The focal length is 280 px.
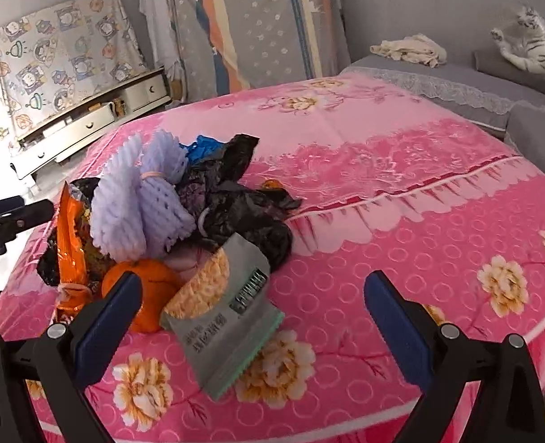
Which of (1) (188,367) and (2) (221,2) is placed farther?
(2) (221,2)

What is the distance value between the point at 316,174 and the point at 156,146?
6.70 inches

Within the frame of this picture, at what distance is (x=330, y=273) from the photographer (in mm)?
193

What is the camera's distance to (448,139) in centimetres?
30.9

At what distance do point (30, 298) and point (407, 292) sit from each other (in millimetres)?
332

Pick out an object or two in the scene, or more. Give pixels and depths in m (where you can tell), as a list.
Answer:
- grey-green noodle packet [228, 315]: 0.128 m
- round orange fruit [147, 288]

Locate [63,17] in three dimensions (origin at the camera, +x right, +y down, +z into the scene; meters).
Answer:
(-1.975, -1.888, 1.476)

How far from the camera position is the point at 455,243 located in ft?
0.599

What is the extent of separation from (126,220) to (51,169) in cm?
271.4

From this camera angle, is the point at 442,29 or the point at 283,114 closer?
the point at 283,114

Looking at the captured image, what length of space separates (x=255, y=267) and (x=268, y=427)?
0.088 m

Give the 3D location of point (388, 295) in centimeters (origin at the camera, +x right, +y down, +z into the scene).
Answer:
(4.3, 2.8, 9.4)

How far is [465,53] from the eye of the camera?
141.4 cm

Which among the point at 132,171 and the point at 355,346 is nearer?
the point at 355,346

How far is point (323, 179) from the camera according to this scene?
0.947 feet

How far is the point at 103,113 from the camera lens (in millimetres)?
2167

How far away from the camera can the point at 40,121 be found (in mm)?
1753

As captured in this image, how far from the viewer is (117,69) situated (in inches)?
87.09
